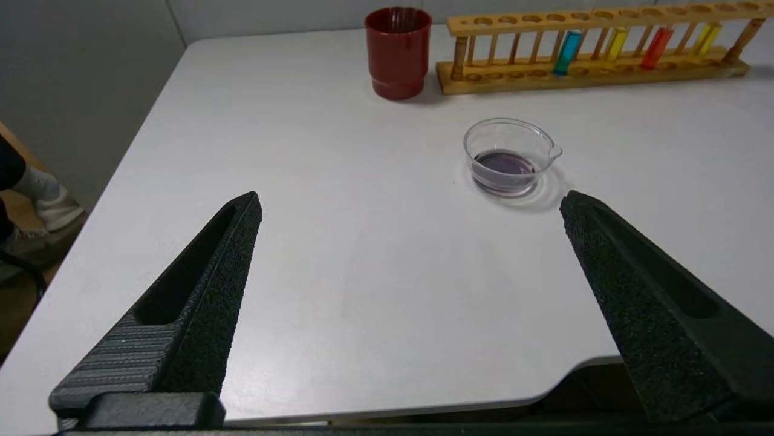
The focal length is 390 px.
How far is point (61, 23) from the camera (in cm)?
64.8
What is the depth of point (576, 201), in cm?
11.5
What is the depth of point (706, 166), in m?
0.410
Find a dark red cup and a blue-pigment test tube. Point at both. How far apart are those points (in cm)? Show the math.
Dark red cup: pixel (399, 43), depth ≈ 44.9 cm
Blue-pigment test tube: pixel (573, 35), depth ≈ 47.5 cm
Gap across the image ≈ 21.6 cm
Depth gap = 47.5 − 44.9 = 2.6 cm
Straight-line distance = √(gap across the image² + depth gap²) = √(21.6² + 2.6²) = 21.8 cm
